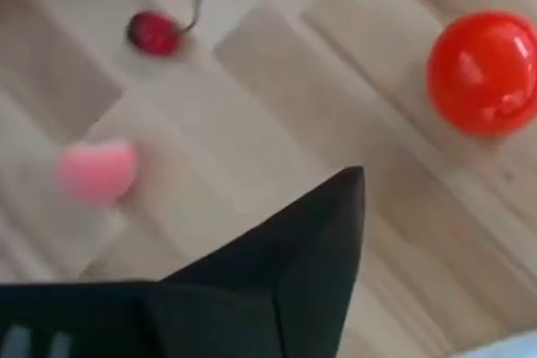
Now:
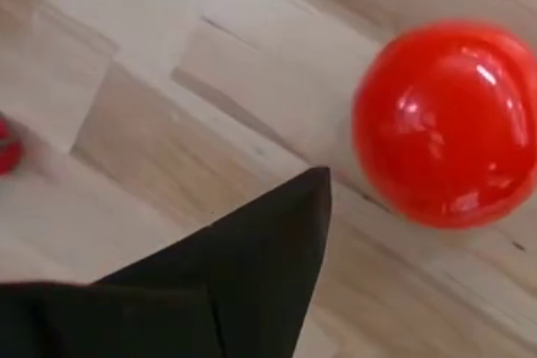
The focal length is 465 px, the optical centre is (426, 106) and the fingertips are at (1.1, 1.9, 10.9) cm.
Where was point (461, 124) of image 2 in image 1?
[498, 68]
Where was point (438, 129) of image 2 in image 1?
[484, 69]
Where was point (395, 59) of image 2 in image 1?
[462, 26]
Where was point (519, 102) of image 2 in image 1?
[534, 67]
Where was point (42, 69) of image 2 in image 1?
out of view
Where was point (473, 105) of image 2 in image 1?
[507, 59]
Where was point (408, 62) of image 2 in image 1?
[472, 28]
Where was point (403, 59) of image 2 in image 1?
[468, 26]
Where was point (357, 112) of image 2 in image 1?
[432, 53]
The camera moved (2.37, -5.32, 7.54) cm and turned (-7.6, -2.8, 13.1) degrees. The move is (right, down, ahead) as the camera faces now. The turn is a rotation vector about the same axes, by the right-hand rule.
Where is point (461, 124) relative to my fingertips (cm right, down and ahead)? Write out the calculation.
Match in image 1: (498, 68)
Lens distortion: small
Corrected for the turn = (498, 68) rotated by (7.6, 2.8, -13.1) degrees = (505, -14)
Parallax in y = -14 - 124 = -138 px
Pixels from centre = -14 - 106 = -120 px
Depth = (focal length * move down - pixels from centre * move ahead) / parallax = (465 * (-5.32) - (-120) * 7.54) / (-138) = (-2473.8 - (-904.8)) / (-138) = -1569 / (-138) = 11.4 cm
Right of the camera = (x - centre x) * depth / focal length = (461 - 426) * 11.4 / 465 = 0.9 cm
Down from the camera = (y - centre y) * depth / focal length = (124 - 106) * 11.4 / 465 = 0.4 cm
From the fingertips = (right, down, depth) - fingertips = (0.9, 0.4, 11.4) - (1.1, 1.9, 10.9) = (-0.2, -1.5, 0.5) cm
If I closed now, would that point be between the fingertips? maybe
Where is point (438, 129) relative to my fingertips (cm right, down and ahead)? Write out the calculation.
Match in image 1: (484, 69)
Lens distortion: small
Corrected for the turn = (484, 69) rotated by (7.6, 2.8, -13.1) degrees = (491, -9)
Parallax in y = -9 - 129 = -138 px
Pixels from centre = -9 - 106 = -115 px
Depth = (focal length * move down - pixels from centre * move ahead) / parallax = (465 * (-5.32) - (-115) * 7.54) / (-138) = (-2473.8 - (-867.1)) / (-138) = -1606.7 / (-138) = 11.6 cm
Right of the camera = (x - centre x) * depth / focal length = (438 - 426) * 11.6 / 465 = 0.3 cm
Down from the camera = (y - centre y) * depth / focal length = (129 - 106) * 11.6 / 465 = 0.6 cm
From the fingertips = (right, down, depth) - fingertips = (0.3, 0.6, 11.6) - (1.1, 1.9, 10.9) = (-0.8, -1.3, 0.7) cm
If I closed now, would that point be between the fingertips? maybe
